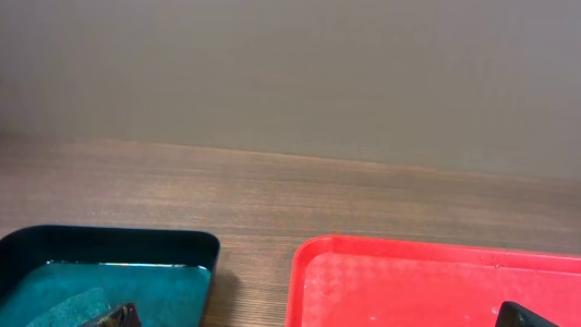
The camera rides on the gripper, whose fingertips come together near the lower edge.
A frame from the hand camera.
Measured at the fingertips, my distance to the black tray at pixel (71, 257) is 13.4 inches.
